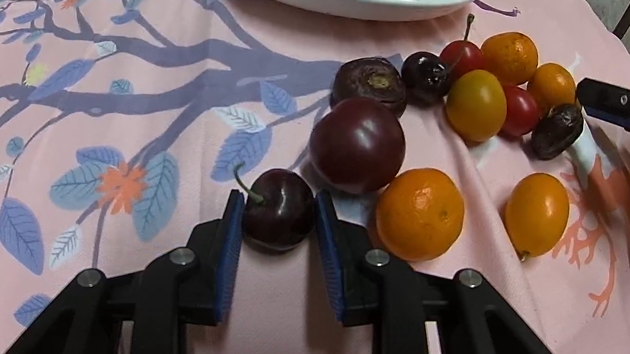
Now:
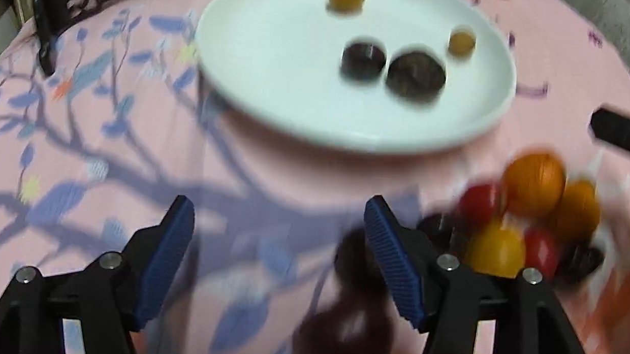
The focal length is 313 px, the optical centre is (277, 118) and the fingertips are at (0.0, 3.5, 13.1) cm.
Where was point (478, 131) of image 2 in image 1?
[448, 7]
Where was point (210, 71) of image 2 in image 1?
out of view
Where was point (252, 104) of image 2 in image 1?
out of view
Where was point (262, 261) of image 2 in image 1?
[264, 98]
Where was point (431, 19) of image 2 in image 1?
out of view
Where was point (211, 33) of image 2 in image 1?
out of view
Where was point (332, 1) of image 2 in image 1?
out of view
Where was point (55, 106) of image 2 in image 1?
[63, 13]
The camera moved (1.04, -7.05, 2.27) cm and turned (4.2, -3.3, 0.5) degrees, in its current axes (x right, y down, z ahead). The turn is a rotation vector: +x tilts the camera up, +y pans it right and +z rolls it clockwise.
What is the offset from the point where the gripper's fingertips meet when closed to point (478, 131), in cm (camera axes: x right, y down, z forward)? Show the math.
In image 1: (448, 7)
Lens distortion: too large to triangulate
Estimated depth ≈ 14.7 cm
Right of the camera ≈ 11.1 cm
Down from the camera ≈ 0.7 cm
Offset = (right, down, depth) − fingertips = (11.1, 0.7, 14.7) − (0.0, 3.5, 13.1) = (11.1, -2.8, 1.6) cm
If I closed now, would that point be between the fingertips? no
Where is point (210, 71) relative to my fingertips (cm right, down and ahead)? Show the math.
In image 1: out of view, so can't triangulate
Estimated depth ≈ 18.6 cm
Right of the camera ≈ -4.1 cm
Down from the camera ≈ -2.9 cm
Offset = (right, down, depth) − fingertips = (-4.1, -2.9, 18.6) − (0.0, 3.5, 13.1) = (-4.1, -6.4, 5.5) cm
If I closed now, would that point be between the fingertips? no
